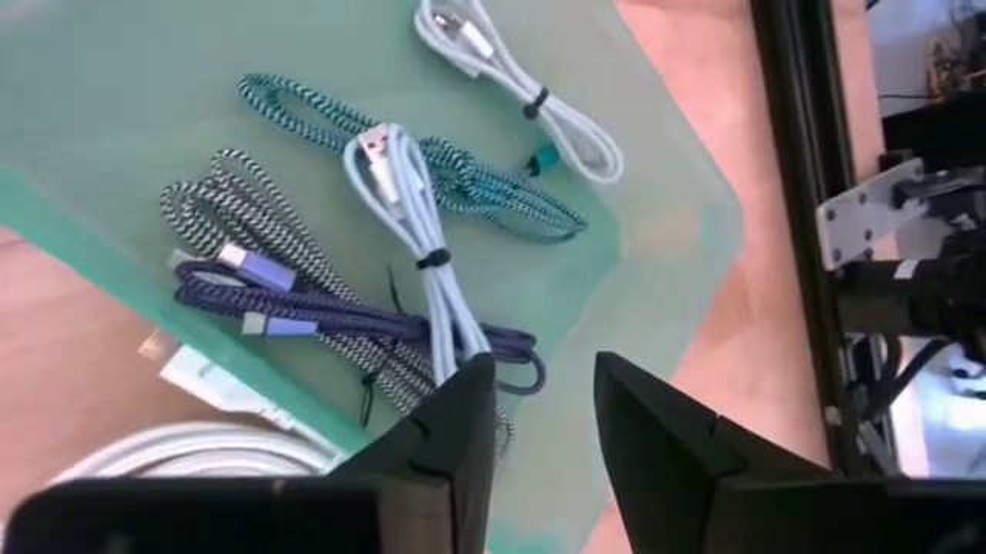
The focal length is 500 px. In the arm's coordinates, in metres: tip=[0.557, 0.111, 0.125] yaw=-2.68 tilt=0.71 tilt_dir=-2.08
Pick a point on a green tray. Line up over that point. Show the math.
Green tray: at (156, 93)
Spot straight below the gripper: (376, 339)
Offset right in the image ≈ -0.071 m
Offset up in the image ≈ 0.084 m
Image right, in the arm's axes = (cos(yaw), sin(yaw)) = (cos(-2.68), sin(-2.68)) = (-0.895, -0.445)
Image up, in the arm's axes = (-sin(yaw), cos(yaw)) = (0.445, -0.895)
Move = offset right * image right + offset up * image up = -0.071 * (-0.895, -0.445) + 0.084 * (0.445, -0.895) = (0.101, -0.044) m
New position = tip + move = (0.557, 0.111) + (0.101, -0.044) = (0.658, 0.067) m
Distance to move = sqrt(0.101^2 + (-0.044)^2) = 0.110 m
Lined up to begin with (within 0.02 m)? 0.110 >= 0.02, so no
